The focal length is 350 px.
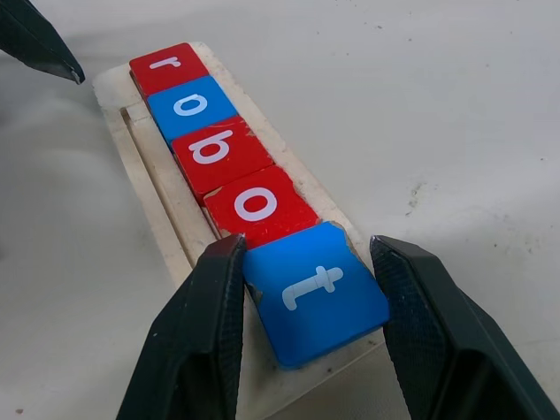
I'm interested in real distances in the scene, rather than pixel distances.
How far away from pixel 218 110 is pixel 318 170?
0.05 meters

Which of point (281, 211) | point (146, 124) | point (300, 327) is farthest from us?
point (146, 124)

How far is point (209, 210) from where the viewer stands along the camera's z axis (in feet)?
0.38

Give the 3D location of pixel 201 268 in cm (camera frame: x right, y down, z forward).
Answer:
(-1.8, 1.3, 7.8)

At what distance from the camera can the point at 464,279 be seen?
109mm

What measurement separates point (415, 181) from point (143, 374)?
111 mm

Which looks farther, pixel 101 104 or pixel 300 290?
pixel 101 104

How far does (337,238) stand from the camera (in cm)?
10.7

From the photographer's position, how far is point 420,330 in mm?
71

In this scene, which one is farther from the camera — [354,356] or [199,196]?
[199,196]

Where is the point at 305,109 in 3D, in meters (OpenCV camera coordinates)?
(0.011, -0.045, 0.155)

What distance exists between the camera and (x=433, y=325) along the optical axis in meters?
0.07

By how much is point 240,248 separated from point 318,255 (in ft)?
0.08

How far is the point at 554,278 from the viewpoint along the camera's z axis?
0.358ft

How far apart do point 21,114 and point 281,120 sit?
12.4cm

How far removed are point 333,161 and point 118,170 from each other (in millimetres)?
87

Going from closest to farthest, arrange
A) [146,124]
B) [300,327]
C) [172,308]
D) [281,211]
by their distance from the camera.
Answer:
[172,308] → [300,327] → [281,211] → [146,124]

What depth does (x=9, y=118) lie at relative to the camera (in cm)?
16.1

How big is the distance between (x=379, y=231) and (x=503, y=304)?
0.04m

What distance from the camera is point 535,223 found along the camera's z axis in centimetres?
12.0

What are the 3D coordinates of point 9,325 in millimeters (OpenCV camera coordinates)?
(-86, 37, 108)

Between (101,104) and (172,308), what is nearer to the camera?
(172,308)

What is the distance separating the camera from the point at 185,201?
0.13m
